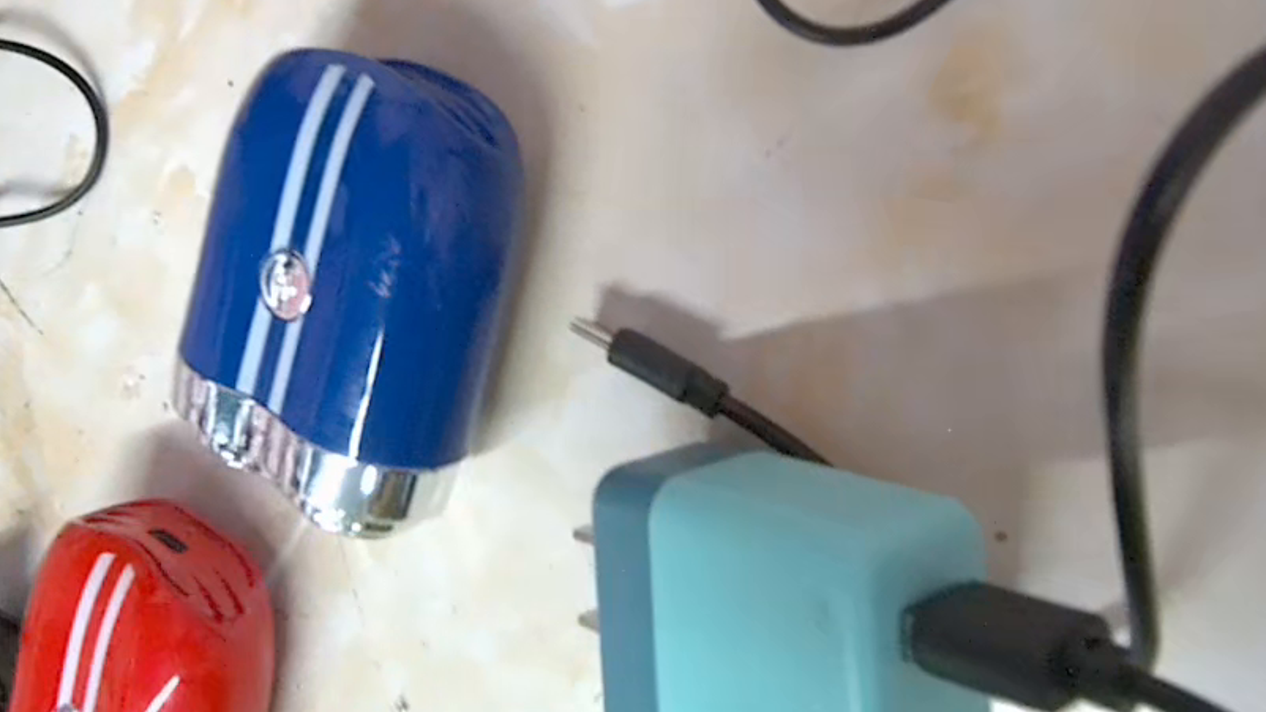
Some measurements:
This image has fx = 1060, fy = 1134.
Placing cropped thumbnails of the blue shaver located at column 370, row 272 and the red shaver located at column 133, row 667 side by side in their original left-to-right order, which would be at the left end, the blue shaver located at column 370, row 272 or the red shaver located at column 133, row 667?
Answer:
the red shaver
Poking the blue shaver located at column 370, row 272 so it drifts toward the teal charger: left or right side, as the camera sees it?
Answer:
left
If the arm must stay on the far side of the teal charger from the red shaver located at column 133, row 667, which side of the teal charger should it be on, right or left?
Answer:
right
Which of the red shaver located at column 133, row 667 or the teal charger could a straight wire from the camera reach using the shorter length?
Answer:
the teal charger
To touch the red shaver located at column 133, row 667, would the camera have to travel farther than the teal charger is from it?
Answer:
yes
